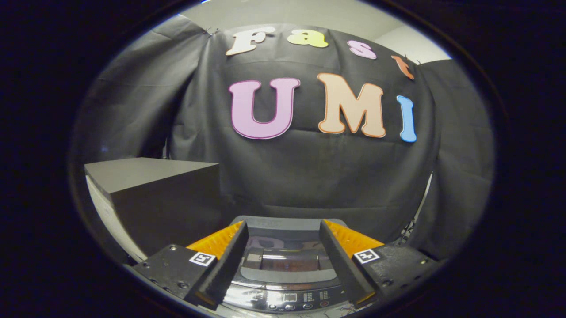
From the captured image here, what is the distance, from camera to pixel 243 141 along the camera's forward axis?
1.275 feet

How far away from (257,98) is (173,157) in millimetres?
367

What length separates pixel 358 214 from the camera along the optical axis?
41.1 centimetres

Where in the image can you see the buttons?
[289,306]

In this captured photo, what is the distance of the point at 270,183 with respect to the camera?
402mm

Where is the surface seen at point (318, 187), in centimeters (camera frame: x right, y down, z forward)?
(9.1, 7.2, 39.9)

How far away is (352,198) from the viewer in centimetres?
40.2

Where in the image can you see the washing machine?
(283, 287)

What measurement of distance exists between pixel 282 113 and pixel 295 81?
0.404 ft

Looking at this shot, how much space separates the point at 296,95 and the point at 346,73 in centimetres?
19.9

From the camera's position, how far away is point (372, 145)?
1.241 feet

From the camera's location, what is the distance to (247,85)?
36.0 centimetres

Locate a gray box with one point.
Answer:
(154,194)

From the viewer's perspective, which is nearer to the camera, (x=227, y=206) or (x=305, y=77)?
(x=305, y=77)

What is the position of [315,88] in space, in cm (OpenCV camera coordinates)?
(8.2, -24.8, 35.4)

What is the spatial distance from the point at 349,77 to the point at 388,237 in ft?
2.405

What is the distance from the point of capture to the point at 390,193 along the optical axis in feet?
1.321

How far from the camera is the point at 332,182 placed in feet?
1.299
